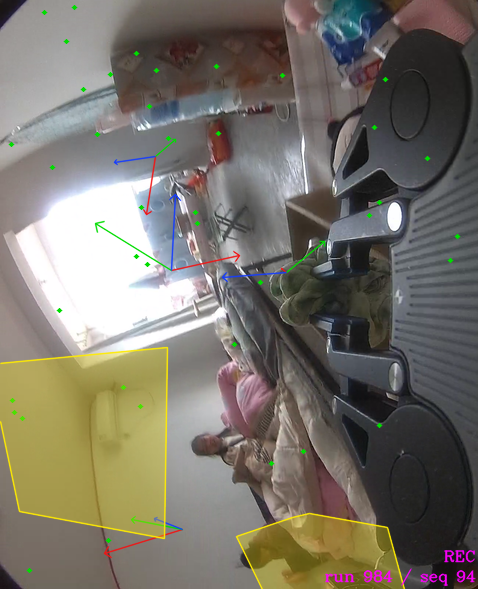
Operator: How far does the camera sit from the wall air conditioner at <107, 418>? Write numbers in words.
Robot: two hundred seventy-nine centimetres
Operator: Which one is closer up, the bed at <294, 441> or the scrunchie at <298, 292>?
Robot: the scrunchie
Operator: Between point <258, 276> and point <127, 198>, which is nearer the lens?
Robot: point <258, 276>
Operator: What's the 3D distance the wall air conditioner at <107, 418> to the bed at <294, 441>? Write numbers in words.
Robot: two hundred eighty-eight centimetres
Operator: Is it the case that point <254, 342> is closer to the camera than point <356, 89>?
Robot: no
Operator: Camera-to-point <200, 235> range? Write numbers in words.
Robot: two hundred fifty-eight centimetres
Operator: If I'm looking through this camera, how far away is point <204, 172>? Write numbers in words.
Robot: two hundred eighty-eight centimetres
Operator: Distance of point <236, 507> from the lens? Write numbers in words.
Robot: two hundred four centimetres
